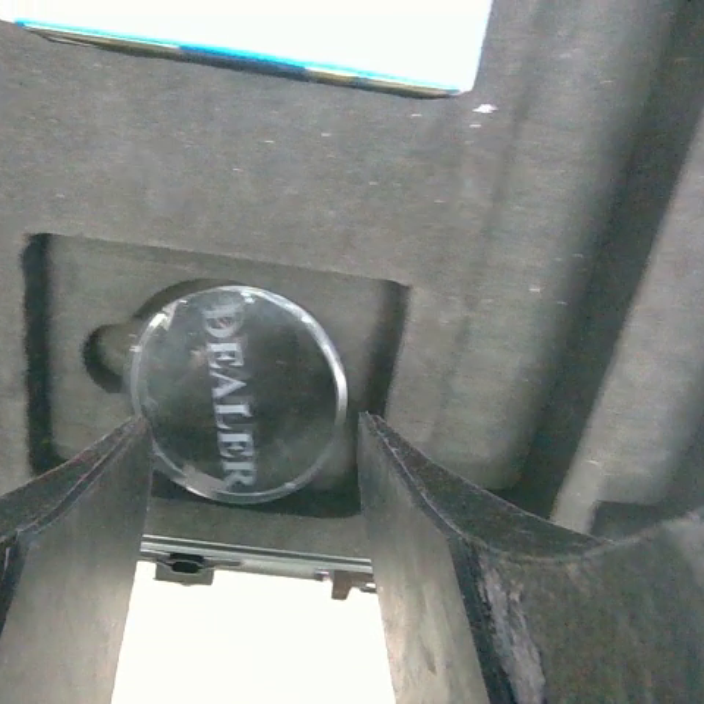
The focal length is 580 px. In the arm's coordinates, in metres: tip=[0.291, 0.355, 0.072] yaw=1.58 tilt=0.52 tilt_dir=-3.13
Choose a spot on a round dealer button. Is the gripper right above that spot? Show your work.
Round dealer button: pixel (238, 385)
Where the gripper would land: (258, 420)
Gap right in the picture: about -0.005 m
Gap up in the picture: about 0.010 m
Picture right, in the arm's axes = (cos(yaw), sin(yaw)) = (cos(1.58), sin(1.58)) = (-0.009, 1.000)
Picture up, in the arm's axes = (-sin(yaw), cos(yaw)) = (-1.000, -0.009)
Move = gap right * picture right + gap up * picture up = -0.005 * (-0.009, 1.000) + 0.010 * (-1.000, -0.009) = (-0.010, -0.005) m
Target = tip + move = (0.291, 0.355) + (-0.010, -0.005) = (0.281, 0.350) m
Length of the move = sqrt((-0.010)^2 + (-0.005)^2) = 0.011 m
Lined up (within 0.02 m)? 0.011 < 0.02, so yes
